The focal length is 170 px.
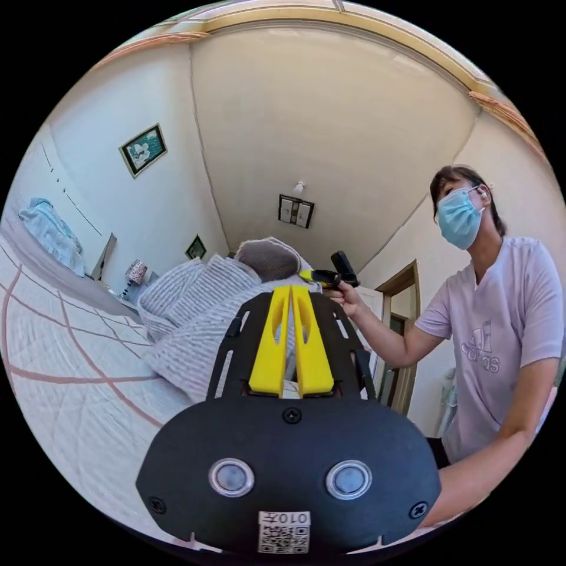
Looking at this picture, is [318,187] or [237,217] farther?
[237,217]

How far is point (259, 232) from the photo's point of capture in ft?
12.013

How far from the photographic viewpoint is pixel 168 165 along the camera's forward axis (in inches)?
64.66

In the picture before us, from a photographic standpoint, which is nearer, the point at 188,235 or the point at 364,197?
the point at 364,197

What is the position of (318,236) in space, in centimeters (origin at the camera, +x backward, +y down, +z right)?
(-319.9, -105.1, 65.9)

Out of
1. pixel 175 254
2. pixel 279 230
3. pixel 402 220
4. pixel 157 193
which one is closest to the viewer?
pixel 157 193

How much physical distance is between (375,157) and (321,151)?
0.727 m

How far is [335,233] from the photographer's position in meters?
2.973

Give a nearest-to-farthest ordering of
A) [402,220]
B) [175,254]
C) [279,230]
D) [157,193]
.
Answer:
1. [157,193]
2. [402,220]
3. [175,254]
4. [279,230]

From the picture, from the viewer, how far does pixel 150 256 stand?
2.024m

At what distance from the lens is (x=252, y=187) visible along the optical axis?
2.617 meters

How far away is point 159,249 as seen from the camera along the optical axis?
7.143 ft

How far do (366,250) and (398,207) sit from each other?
1164mm

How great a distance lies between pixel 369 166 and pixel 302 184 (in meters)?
1.068

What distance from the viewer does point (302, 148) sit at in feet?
5.890

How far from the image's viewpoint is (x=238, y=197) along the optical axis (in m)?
2.910

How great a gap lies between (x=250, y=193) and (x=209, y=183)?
98.0 cm

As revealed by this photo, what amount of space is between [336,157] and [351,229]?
1.329m

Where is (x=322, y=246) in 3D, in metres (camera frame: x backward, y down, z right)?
(-3.407, -0.898, 0.798)

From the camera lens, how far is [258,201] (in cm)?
288.3

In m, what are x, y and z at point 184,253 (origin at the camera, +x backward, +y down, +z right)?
(-2.861, -0.702, -1.995)

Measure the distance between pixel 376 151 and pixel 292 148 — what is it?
44.89 inches
